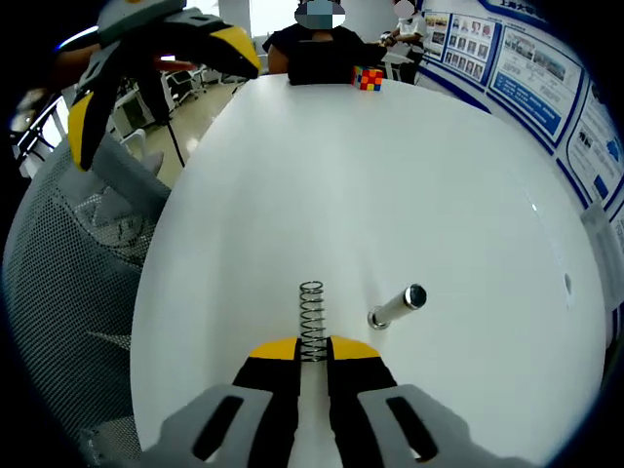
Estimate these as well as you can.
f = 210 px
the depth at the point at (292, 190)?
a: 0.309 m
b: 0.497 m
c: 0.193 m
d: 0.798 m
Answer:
c: 0.193 m
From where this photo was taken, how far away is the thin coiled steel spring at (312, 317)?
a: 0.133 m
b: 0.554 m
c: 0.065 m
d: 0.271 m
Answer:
a: 0.133 m
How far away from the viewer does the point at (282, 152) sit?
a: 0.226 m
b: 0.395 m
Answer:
a: 0.226 m
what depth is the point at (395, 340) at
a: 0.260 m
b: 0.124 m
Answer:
b: 0.124 m
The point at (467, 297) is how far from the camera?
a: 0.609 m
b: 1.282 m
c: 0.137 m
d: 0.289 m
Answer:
c: 0.137 m
